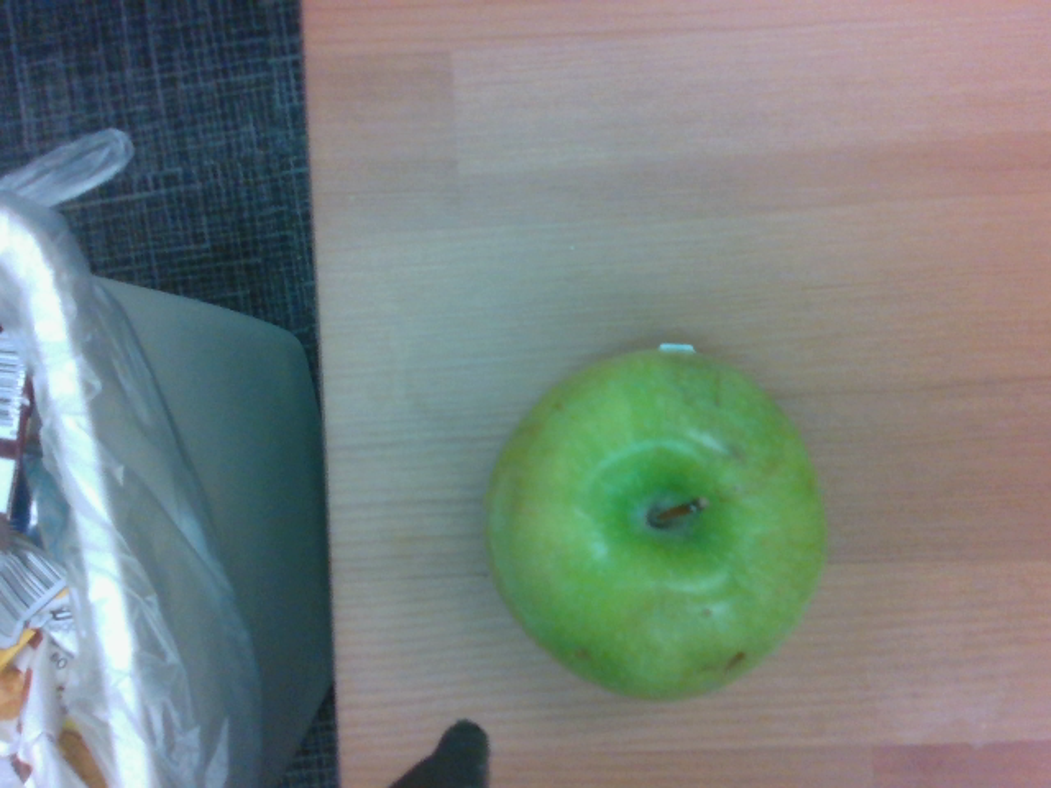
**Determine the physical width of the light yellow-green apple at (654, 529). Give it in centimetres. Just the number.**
6.4

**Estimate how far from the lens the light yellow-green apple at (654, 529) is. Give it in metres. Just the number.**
0.187

